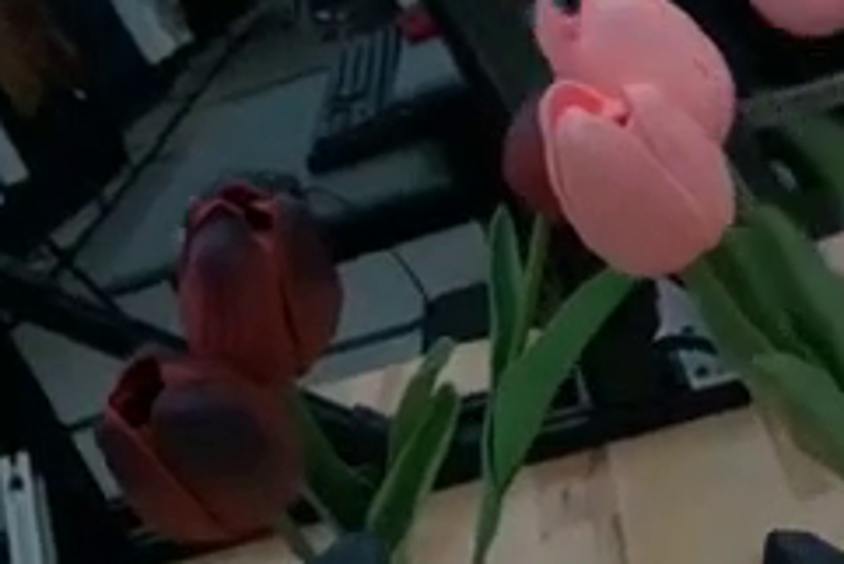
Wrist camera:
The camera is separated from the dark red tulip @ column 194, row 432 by 20.0 centimeters.
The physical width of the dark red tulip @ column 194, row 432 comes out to 3.7 centimeters.
